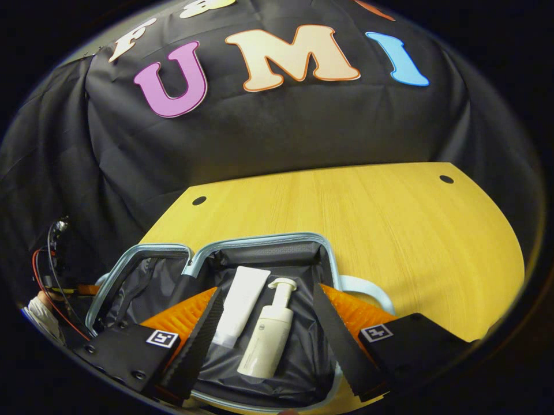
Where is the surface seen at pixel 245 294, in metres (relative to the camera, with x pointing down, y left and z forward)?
(0.170, 0.053, 0.283)

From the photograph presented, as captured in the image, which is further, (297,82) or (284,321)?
(297,82)

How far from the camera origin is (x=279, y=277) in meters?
0.314

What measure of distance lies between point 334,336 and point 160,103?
0.791m

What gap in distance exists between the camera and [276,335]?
0.202m

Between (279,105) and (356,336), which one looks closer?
(356,336)

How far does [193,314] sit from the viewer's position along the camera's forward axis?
3.55 inches

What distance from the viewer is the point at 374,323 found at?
0.239 feet

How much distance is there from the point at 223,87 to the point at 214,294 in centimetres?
62.2

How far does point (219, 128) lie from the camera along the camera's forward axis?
0.551 metres

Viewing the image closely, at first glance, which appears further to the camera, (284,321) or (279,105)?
(279,105)

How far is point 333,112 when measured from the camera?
495mm

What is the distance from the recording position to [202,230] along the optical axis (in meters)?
0.494

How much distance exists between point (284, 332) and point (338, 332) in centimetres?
18.8

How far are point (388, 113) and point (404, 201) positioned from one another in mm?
347

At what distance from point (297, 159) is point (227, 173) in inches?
10.60

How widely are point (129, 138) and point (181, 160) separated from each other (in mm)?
299

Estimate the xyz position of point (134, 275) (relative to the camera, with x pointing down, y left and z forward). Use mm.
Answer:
(180, 330, 307)

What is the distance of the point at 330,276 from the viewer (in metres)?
0.240

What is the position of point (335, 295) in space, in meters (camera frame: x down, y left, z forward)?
(0.073, -0.045, 0.118)

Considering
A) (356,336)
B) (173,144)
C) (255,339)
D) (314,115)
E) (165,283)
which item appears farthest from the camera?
(173,144)

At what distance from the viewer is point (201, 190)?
70.9 cm

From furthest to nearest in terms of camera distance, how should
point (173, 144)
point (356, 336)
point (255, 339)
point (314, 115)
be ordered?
point (173, 144), point (314, 115), point (255, 339), point (356, 336)
